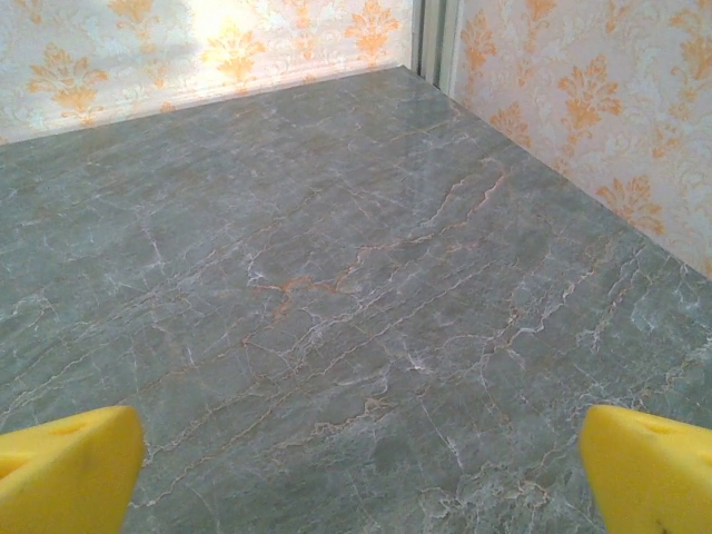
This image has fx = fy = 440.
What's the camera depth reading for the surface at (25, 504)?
6.3 cm
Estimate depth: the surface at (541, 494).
15.7 cm
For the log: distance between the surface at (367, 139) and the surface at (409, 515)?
27.3 cm
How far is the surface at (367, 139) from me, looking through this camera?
35.0 cm
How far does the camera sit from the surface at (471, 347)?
20.4 cm
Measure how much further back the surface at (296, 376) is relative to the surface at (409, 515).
4.2 cm
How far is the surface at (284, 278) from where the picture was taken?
24.0 cm
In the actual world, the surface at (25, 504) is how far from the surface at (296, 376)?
13.5 cm
